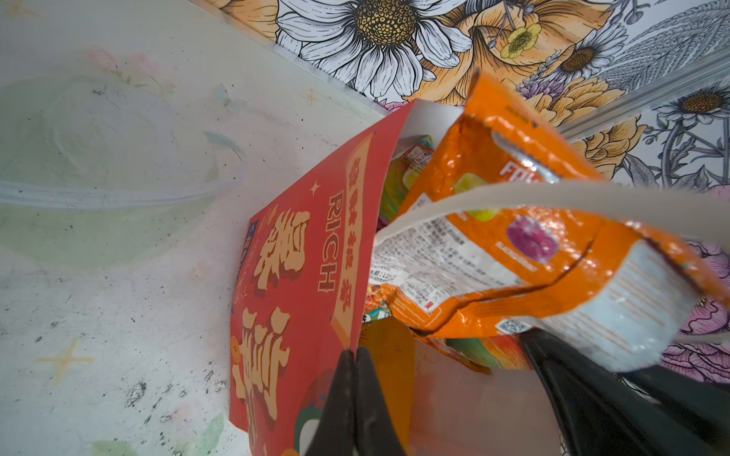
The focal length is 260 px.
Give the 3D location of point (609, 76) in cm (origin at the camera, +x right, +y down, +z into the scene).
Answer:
(54.0, -28.4, 54.4)

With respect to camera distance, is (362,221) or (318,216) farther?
(318,216)

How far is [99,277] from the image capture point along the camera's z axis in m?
0.238

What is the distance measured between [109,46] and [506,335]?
463 mm

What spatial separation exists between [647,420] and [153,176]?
402mm

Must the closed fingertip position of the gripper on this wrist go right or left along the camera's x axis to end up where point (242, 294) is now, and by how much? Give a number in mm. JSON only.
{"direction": "left", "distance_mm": 106}

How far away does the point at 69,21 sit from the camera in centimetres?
27.6

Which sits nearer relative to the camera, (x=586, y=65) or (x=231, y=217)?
(x=231, y=217)

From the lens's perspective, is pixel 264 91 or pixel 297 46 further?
pixel 297 46

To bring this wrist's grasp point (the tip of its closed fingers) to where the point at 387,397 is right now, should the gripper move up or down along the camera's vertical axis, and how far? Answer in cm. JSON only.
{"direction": "down", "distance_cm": 7.2}

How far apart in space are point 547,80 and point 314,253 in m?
0.670

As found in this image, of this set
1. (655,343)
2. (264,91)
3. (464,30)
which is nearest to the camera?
(655,343)

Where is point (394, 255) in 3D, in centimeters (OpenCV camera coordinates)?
(1.7, 1.5, 11.7)

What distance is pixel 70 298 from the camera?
224 mm

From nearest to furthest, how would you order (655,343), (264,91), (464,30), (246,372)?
1. (655,343)
2. (246,372)
3. (264,91)
4. (464,30)

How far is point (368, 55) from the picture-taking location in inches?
19.31

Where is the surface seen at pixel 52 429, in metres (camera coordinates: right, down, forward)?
(-0.237, 0.154, 0.200)

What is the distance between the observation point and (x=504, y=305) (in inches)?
4.47

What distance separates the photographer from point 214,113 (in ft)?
1.133

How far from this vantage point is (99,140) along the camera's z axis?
0.265m

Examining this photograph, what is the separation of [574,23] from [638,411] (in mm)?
585

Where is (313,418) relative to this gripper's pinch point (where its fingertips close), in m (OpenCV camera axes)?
(-0.016, 0.021, 0.005)

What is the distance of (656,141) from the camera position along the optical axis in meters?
0.558

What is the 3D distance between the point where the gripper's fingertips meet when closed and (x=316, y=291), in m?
0.037

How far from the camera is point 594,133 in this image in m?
0.642

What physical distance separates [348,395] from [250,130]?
0.372 metres

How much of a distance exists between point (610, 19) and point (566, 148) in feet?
1.962
